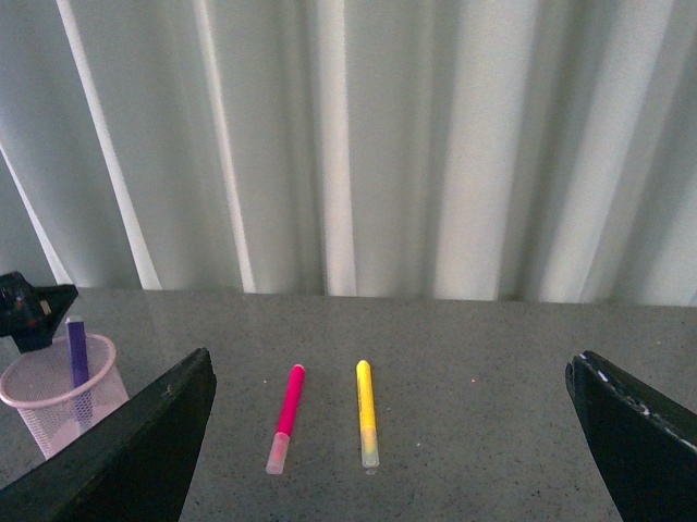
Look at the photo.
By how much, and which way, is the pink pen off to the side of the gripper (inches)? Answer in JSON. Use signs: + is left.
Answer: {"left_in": 2.9}
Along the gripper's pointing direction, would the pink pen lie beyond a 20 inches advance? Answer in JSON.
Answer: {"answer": false}
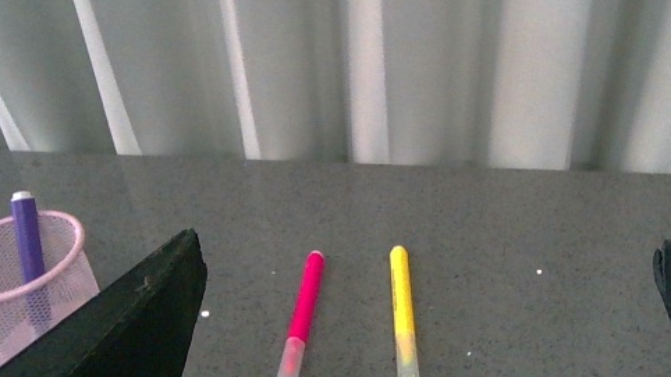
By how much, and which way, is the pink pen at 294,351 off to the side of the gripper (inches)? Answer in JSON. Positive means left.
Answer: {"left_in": 2.8}
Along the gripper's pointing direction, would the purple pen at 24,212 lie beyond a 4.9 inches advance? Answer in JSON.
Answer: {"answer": true}
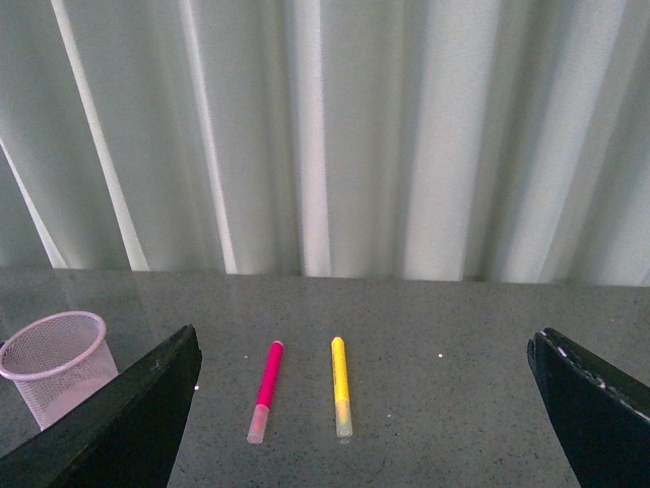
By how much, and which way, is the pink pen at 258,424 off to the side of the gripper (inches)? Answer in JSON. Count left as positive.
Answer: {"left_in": 3.0}
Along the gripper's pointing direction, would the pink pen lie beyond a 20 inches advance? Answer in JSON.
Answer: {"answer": false}
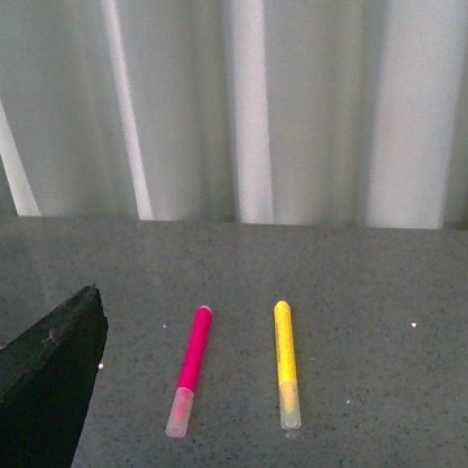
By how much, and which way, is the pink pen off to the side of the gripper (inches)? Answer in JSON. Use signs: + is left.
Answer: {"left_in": 3.0}
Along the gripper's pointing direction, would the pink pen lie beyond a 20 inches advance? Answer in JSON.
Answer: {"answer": false}
